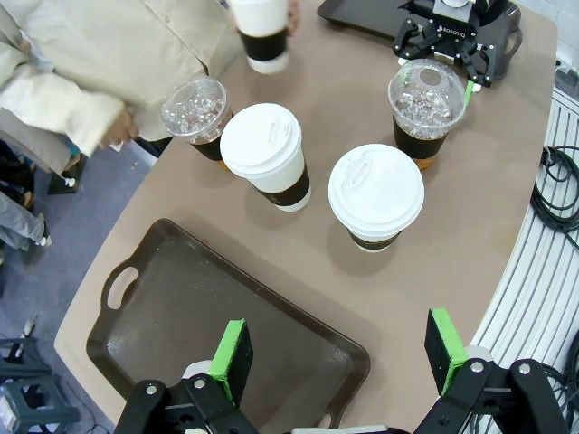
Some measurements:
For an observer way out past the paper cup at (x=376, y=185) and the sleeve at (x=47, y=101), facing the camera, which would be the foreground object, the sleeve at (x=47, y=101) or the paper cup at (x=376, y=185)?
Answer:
the sleeve
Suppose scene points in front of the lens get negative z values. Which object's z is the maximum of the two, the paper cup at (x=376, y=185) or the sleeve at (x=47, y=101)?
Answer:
the paper cup
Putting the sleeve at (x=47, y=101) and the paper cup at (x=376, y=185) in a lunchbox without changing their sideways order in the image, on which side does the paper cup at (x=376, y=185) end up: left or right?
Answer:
right
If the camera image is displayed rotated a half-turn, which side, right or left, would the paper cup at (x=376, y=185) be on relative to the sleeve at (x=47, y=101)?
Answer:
left
